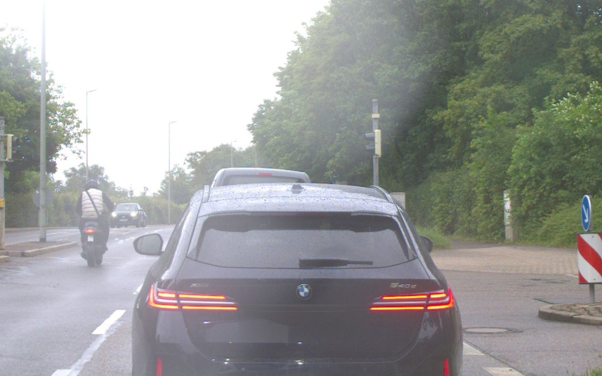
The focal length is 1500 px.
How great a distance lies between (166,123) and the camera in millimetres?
7667

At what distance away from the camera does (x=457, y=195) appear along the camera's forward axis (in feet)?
165

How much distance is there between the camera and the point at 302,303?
7.57 metres

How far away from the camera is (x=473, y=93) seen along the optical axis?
4761 cm

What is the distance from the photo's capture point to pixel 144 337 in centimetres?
755

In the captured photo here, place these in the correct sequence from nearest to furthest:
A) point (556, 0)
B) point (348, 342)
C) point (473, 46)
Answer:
point (348, 342) < point (556, 0) < point (473, 46)

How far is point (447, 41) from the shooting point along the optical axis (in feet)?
173

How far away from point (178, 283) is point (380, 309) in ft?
3.35

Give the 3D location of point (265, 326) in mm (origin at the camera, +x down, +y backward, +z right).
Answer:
(692, -7515, -177)

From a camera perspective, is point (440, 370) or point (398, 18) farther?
point (398, 18)

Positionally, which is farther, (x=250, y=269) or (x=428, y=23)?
(x=428, y=23)

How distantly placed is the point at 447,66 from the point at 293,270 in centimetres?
4639

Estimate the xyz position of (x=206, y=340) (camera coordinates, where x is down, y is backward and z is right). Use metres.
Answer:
(0.76, -7.54, -0.48)

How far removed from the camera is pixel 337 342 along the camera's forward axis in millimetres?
7541

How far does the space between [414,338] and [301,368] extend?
59 centimetres

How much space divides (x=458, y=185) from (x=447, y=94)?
516 centimetres

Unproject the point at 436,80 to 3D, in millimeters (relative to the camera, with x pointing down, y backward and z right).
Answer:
(-3734, -52486, 4733)

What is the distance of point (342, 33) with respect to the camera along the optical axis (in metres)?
60.7

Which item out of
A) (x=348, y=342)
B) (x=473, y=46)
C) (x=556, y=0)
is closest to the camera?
(x=348, y=342)

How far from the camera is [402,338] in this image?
24.8 ft

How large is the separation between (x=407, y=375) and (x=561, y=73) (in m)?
39.1

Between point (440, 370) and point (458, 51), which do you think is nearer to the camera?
point (440, 370)

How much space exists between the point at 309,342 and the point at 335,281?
333 millimetres
